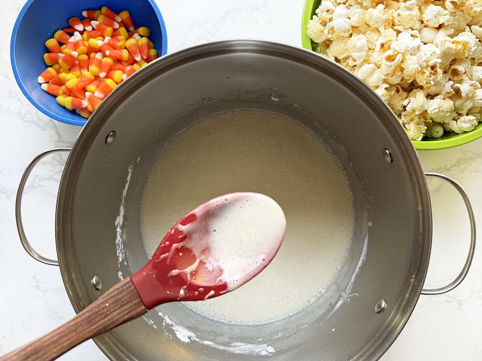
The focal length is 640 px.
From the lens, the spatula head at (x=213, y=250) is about 17.8 inches away.
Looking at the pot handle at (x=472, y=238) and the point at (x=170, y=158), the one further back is the point at (x=170, y=158).
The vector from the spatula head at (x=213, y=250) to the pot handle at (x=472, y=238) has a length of 7.6 inches.
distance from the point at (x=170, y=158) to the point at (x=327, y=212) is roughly 5.6 inches
